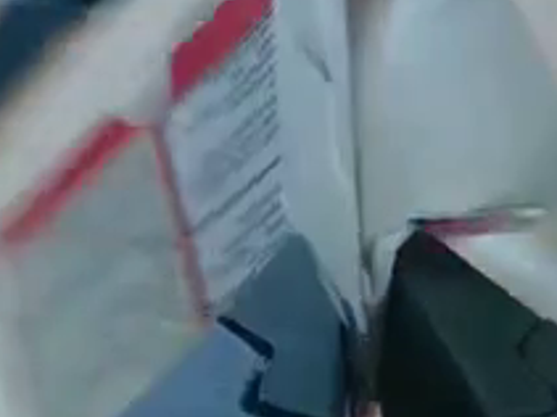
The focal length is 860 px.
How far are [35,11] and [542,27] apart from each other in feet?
1.58

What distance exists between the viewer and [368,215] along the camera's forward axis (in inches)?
3.83

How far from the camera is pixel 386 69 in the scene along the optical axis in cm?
9.7

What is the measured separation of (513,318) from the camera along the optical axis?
0.08 m

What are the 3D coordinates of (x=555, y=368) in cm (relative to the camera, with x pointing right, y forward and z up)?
(2.1, 6.7, -1.2)

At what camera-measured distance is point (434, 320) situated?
3.03 inches

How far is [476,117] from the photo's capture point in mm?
99

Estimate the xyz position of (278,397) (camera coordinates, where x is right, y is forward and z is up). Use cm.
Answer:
(0.0, 6.3, -1.3)

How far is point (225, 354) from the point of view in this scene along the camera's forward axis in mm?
70

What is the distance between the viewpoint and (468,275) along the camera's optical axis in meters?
0.09

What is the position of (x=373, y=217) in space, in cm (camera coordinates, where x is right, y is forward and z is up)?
(1.1, 9.7, -0.1)

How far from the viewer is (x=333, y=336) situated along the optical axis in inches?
2.90

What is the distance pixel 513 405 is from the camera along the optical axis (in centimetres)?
6.3
